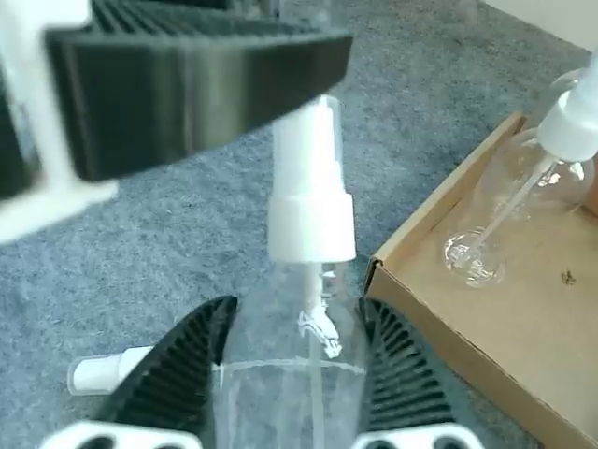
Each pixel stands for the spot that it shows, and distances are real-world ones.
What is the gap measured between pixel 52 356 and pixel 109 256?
58 millimetres

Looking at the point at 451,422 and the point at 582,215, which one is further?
the point at 582,215

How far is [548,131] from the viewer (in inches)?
6.32

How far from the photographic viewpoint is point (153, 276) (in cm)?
23.4

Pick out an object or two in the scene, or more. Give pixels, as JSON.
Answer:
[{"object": "clear bottle", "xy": [308, 375]}]

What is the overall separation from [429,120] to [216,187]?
0.164 metres

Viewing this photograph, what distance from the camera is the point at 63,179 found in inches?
2.53

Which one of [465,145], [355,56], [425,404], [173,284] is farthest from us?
[355,56]

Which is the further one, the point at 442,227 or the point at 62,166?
the point at 442,227

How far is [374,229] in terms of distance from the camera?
258 mm

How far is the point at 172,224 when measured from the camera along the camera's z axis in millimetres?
253

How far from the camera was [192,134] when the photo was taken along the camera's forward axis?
0.232ft

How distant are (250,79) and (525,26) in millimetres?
409

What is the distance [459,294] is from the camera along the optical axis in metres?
0.236

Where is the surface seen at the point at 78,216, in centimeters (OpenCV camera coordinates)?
(-13.8, -0.5, 25.2)

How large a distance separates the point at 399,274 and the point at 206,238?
4.49 inches

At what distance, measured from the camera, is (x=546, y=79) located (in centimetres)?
34.8

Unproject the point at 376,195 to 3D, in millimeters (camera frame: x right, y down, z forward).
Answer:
(43, -19, 273)
